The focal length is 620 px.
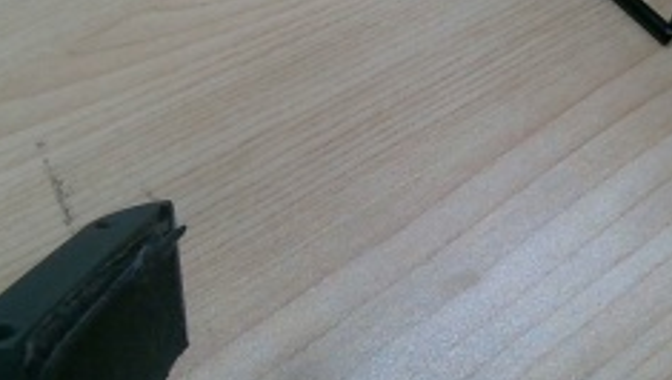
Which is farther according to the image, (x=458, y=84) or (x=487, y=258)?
(x=458, y=84)

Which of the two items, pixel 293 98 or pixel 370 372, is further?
pixel 293 98

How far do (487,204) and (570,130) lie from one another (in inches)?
1.22

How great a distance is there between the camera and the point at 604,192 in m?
0.148

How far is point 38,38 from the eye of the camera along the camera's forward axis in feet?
0.647

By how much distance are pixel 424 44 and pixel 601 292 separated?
0.084 meters

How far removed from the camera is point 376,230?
0.502ft

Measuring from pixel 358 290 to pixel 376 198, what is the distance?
0.024 m

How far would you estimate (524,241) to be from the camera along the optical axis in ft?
0.479

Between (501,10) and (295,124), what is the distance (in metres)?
0.069

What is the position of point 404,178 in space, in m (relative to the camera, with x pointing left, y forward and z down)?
(-0.018, 0.158, -0.003)

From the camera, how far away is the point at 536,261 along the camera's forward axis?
0.143 metres

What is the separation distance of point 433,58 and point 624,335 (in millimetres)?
89

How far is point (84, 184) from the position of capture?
0.560 ft

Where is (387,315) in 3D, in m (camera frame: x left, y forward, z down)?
(-0.012, 0.143, 0.029)

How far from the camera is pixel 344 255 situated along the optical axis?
151mm

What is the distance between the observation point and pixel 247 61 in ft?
0.597

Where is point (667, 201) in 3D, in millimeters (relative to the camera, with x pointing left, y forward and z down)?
(-81, 145, 3)

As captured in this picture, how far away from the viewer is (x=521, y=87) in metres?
0.165

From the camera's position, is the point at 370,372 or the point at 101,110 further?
the point at 101,110

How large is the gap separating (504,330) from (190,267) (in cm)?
7.7
